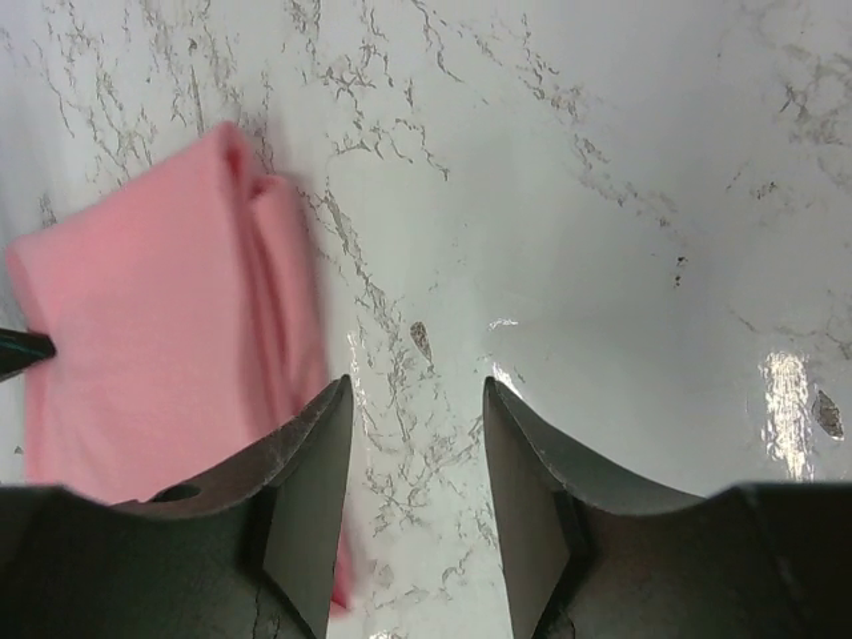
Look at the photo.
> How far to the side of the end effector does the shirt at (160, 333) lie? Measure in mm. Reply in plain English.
The left/right displacement of the shirt at (160, 333) relative to the tool tip is 130 mm to the left.
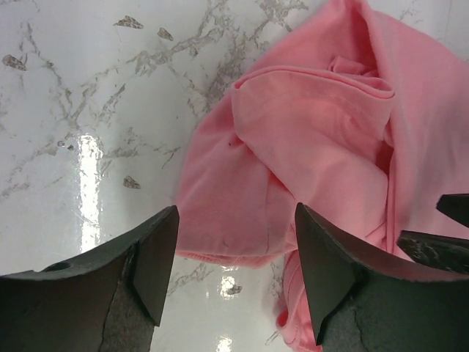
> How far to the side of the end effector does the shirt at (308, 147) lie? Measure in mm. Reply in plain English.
The left/right displacement of the shirt at (308, 147) relative to the tool tip is 43 mm to the right.
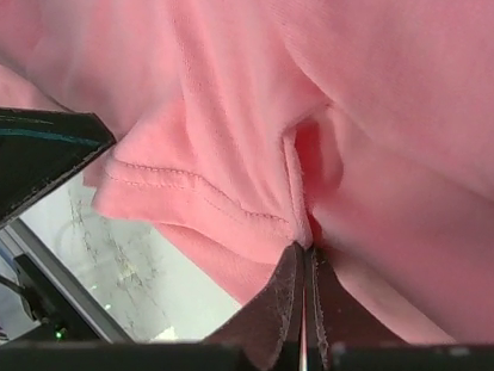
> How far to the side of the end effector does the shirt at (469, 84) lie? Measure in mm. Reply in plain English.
The left/right displacement of the shirt at (469, 84) relative to the tool tip is 35 mm to the right.
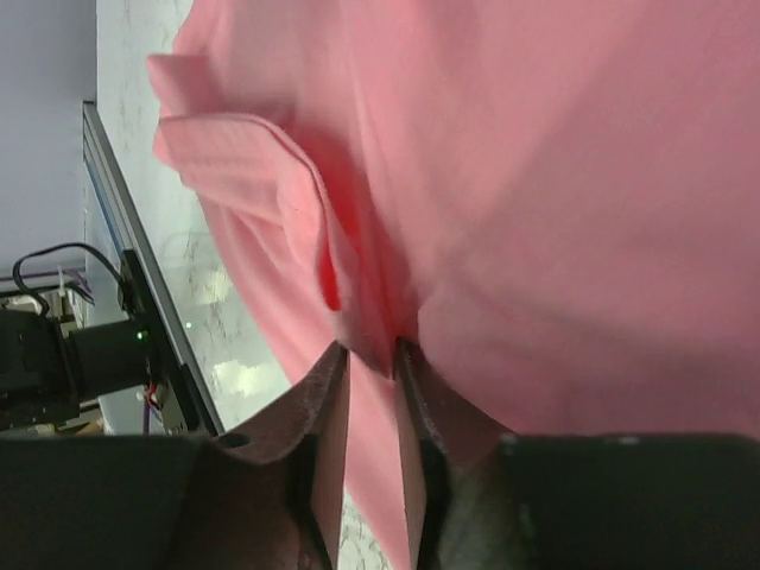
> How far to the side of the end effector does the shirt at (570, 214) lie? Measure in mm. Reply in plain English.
The left/right displacement of the shirt at (570, 214) relative to the tool tip is 44 mm to the right.
